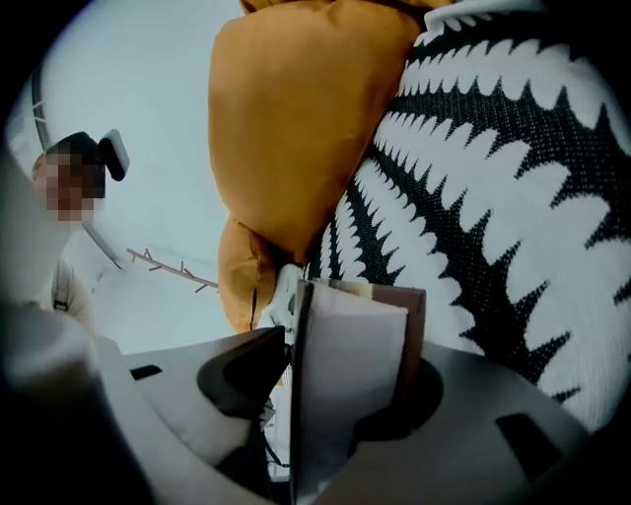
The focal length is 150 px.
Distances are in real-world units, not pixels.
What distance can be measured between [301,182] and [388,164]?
0.131m

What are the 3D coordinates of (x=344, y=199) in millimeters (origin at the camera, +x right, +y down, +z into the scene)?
(42, -80, 216)

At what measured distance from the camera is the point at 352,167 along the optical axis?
0.194 m

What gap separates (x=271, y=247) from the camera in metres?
0.363

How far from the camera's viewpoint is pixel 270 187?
0.771 ft

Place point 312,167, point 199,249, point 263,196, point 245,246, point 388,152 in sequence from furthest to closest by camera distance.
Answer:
point 199,249 → point 245,246 → point 263,196 → point 312,167 → point 388,152

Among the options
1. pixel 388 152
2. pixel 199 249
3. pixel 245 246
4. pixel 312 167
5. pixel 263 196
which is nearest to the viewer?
pixel 388 152

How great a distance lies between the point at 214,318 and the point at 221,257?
756mm

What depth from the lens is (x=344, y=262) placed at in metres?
0.180

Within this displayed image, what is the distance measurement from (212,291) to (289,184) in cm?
98.2

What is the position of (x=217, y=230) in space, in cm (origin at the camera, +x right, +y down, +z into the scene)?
(-53.4, -11.9, 70.9)

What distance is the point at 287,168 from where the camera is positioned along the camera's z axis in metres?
0.202

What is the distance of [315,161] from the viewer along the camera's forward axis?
0.188 meters

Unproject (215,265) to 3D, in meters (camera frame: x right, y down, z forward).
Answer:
(-0.740, 0.098, 0.963)

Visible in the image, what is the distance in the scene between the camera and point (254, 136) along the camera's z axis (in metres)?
0.173

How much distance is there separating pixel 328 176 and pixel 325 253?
0.122 metres

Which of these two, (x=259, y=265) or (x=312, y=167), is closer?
(x=312, y=167)

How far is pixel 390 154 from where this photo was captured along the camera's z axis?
0.123m

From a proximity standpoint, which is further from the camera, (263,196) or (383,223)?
(263,196)

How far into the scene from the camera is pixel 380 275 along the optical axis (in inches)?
4.72

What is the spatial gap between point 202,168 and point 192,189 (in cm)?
13.3

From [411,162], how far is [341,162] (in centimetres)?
11.4

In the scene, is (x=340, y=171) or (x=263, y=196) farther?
(x=263, y=196)
